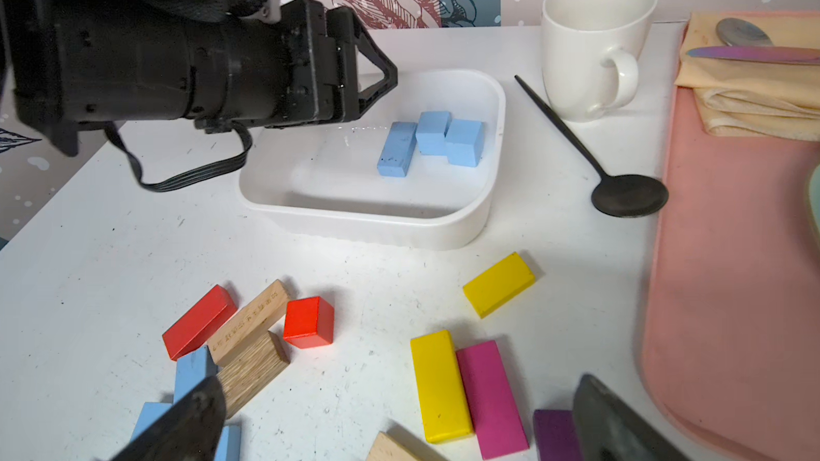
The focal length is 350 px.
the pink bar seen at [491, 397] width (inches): 1
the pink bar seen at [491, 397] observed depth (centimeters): 22
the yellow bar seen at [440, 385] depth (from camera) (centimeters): 22
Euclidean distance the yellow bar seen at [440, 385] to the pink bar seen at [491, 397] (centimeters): 3
